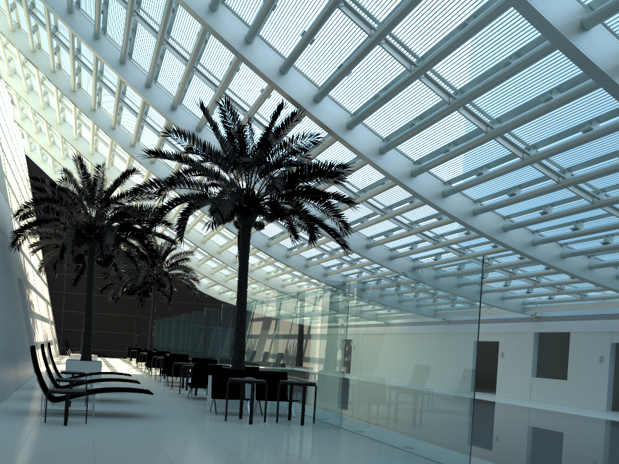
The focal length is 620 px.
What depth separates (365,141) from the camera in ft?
49.3

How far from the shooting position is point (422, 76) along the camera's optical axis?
40.2 feet

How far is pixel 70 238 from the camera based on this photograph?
56.0ft

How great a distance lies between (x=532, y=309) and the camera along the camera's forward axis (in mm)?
22831

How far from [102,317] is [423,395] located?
121 ft

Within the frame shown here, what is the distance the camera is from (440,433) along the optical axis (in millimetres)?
7810

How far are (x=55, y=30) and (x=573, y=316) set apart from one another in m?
20.3

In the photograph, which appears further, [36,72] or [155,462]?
[36,72]

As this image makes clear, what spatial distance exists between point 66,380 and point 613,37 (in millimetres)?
10609

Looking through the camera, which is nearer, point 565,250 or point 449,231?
point 565,250

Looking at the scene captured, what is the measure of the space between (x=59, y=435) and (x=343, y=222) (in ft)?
27.8

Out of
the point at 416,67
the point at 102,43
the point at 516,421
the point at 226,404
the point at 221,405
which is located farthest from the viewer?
the point at 102,43

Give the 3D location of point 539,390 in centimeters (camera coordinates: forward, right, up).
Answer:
(2287, 869, -594)

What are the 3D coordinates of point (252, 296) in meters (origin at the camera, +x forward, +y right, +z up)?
(38.48, -3.53, -3.97)

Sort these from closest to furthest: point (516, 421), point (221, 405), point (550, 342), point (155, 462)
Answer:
point (155, 462)
point (221, 405)
point (516, 421)
point (550, 342)

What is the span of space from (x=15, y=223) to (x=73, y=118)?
6.53 meters

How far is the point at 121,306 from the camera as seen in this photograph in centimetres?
4191

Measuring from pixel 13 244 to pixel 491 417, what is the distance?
543 inches

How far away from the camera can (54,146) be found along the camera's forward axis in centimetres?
3590

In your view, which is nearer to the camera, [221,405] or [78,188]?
[221,405]

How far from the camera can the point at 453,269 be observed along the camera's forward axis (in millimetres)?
8180

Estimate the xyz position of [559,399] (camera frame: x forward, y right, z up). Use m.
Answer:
(21.82, 9.05, -6.00)

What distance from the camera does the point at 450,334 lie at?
26.1 ft
